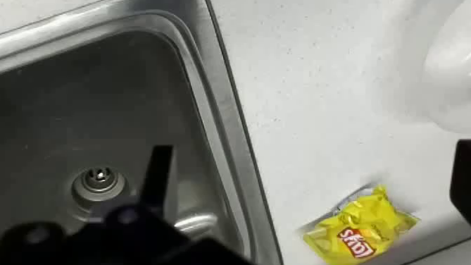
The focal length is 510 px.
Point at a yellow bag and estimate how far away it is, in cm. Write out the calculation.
Pixel: (355, 235)
Edge pixels: (320, 257), (394, 208)
Span in the image = sqrt((394 - 320)^2 + (257 - 208)^2) = 89 px
Real span: about 13.0 cm
Distance from the camera = focal length * real span / span in the image = 510 * 13.0 / 89 = 74.5 cm
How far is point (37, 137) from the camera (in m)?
0.72
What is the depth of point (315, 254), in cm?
77.8
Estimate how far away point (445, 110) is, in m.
0.67
